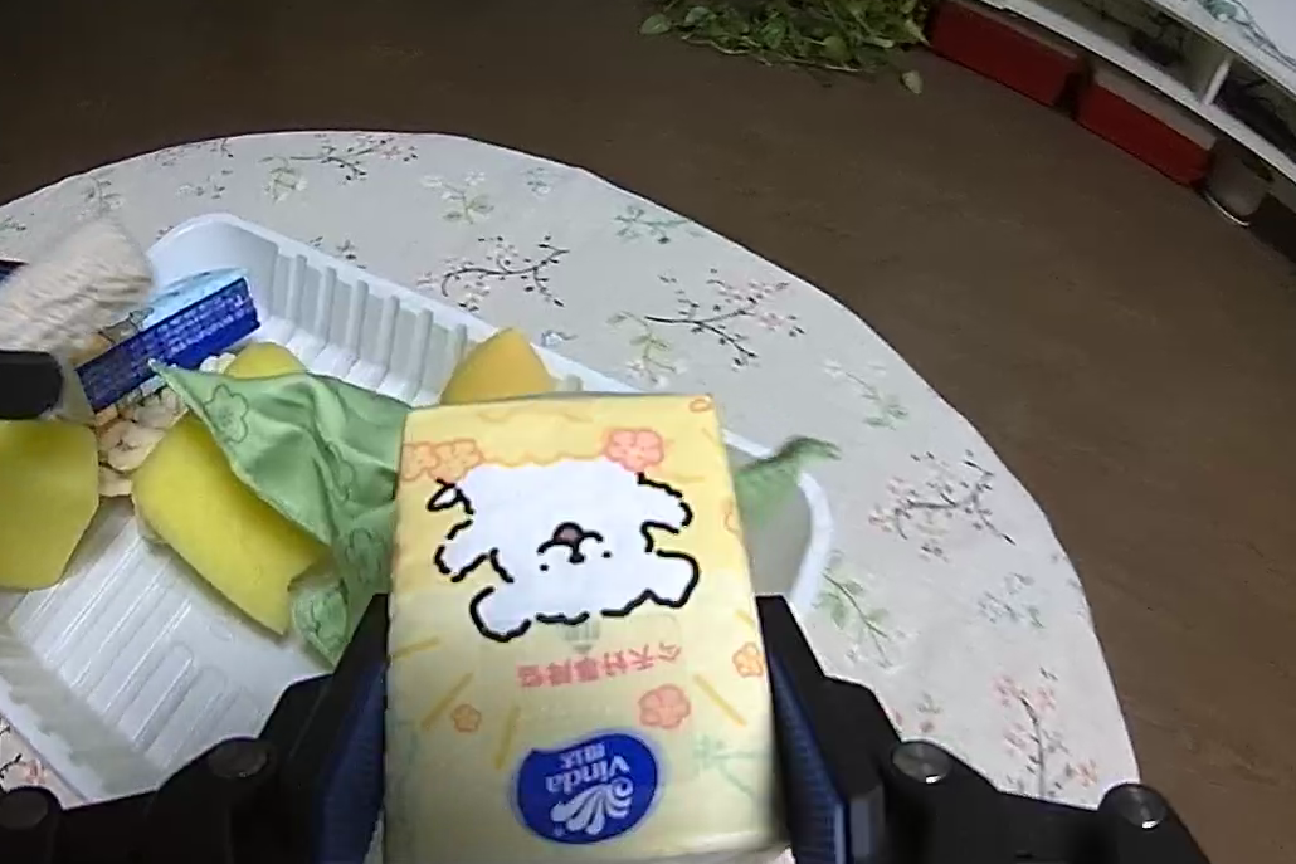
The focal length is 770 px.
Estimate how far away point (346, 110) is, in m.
1.201
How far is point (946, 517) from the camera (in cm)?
26.4
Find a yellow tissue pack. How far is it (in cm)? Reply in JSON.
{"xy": [576, 678], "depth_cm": 9.6}
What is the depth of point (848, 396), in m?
0.292
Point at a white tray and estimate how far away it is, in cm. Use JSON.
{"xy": [122, 667], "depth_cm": 20.8}
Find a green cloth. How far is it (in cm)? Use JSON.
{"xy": [311, 445], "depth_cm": 18.1}
